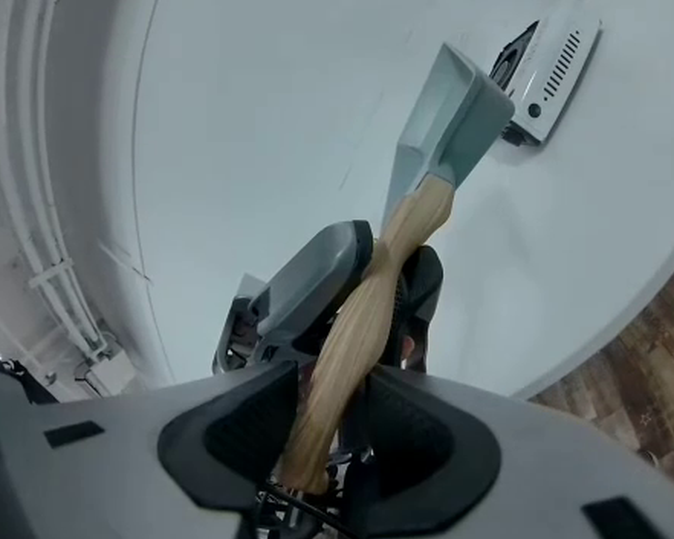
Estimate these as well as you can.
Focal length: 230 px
Q1. The point at <477, 249> further away than the point at <466, 229>? Return a boolean.
A1. False

Q2. How much more depth does the point at <295, 176> have than the point at <315, 112>?
A2. 13.3 centimetres

Q3. The point at <494, 214> is it farther from camera than the point at <535, 269>? Return a boolean.
A3. True

Q4. If you stretched a string from the point at <535, 269> straight to the point at <477, 249>, how long would it be?
A4. 16.2 centimetres

